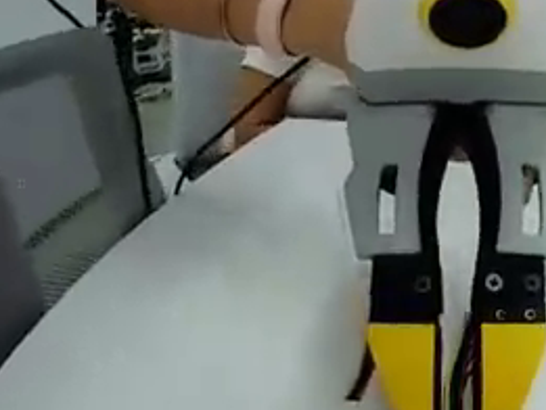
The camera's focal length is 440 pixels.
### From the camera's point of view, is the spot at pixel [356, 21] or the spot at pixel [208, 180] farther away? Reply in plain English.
Given the spot at pixel [208, 180] and the spot at pixel [356, 21], the farther one from the lens is the spot at pixel [208, 180].

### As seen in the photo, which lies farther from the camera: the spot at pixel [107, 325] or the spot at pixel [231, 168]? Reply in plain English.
In terms of distance to the camera, between the spot at pixel [107, 325] and the spot at pixel [231, 168] the larger belongs to the spot at pixel [231, 168].

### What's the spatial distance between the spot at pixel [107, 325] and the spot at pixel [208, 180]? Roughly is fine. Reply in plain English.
distance from the spot at pixel [107, 325] to the spot at pixel [208, 180] is roughly 20 cm

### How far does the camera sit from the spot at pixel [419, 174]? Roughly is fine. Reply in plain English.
The spot at pixel [419, 174] has a depth from the camera of 15 cm.

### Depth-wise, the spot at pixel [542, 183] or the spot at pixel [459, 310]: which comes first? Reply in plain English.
Weighing the spot at pixel [542, 183] against the spot at pixel [459, 310] for camera distance, the nearer is the spot at pixel [542, 183].

